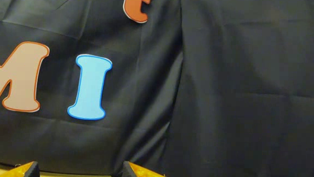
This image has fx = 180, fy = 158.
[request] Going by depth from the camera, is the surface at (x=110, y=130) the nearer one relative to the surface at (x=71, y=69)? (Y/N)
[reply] N
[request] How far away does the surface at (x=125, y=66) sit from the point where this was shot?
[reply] 794 mm
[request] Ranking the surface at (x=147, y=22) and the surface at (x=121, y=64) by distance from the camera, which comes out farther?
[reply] The surface at (x=147, y=22)
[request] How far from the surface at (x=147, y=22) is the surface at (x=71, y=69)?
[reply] 513 mm
